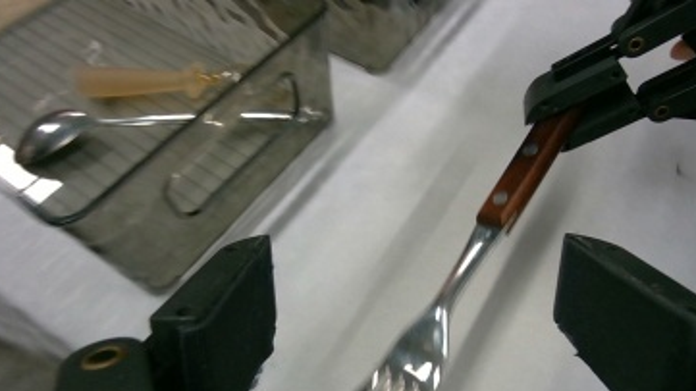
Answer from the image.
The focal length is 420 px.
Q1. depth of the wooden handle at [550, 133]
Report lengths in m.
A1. about 0.173 metres

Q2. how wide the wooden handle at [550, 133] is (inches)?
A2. about 0.5 inches

